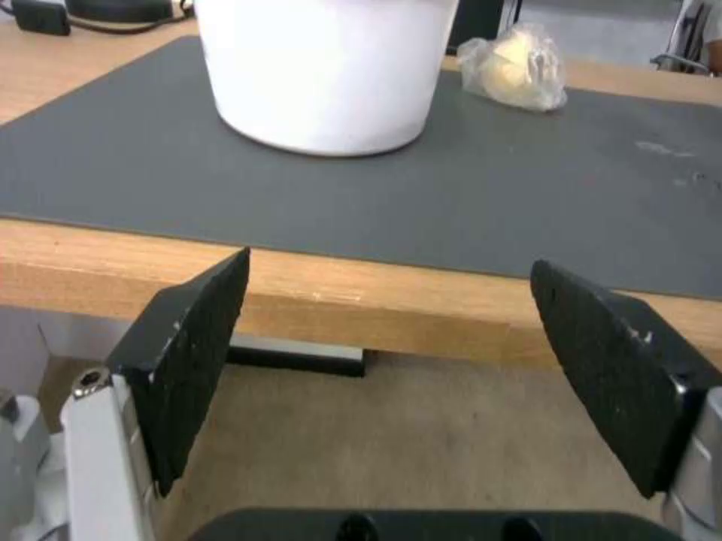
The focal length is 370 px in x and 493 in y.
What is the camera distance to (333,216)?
230 mm

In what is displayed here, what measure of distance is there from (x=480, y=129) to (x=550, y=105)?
0.12 meters

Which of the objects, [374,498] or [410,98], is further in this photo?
[374,498]

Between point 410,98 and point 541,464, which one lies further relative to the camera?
point 541,464

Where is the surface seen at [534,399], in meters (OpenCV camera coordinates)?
(0.577, 0.314, 1.197)

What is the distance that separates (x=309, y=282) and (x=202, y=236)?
0.07 m

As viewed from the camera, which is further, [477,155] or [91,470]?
[477,155]

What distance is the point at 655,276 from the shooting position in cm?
21.8

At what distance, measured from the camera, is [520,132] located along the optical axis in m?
0.37

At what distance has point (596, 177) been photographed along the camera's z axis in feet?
1.01

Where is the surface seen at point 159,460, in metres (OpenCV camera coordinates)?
(-0.044, 0.031, 0.079)

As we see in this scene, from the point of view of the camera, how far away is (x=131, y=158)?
252 millimetres

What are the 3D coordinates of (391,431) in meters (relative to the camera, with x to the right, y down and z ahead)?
(0.093, 0.351, 1.072)

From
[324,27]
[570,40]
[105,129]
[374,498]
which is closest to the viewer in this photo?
[324,27]

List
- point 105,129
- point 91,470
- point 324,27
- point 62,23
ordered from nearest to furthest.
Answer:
1. point 91,470
2. point 324,27
3. point 105,129
4. point 62,23

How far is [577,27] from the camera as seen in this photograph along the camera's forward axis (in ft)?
8.91

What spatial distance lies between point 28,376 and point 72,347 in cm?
10.8

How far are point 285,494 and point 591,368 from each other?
3.147 feet

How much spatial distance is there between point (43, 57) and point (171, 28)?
7.83 inches

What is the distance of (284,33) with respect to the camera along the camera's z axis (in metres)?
0.23

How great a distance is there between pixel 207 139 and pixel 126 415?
247mm

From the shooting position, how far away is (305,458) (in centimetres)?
99.4

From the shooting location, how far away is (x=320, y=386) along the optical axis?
3.779 ft
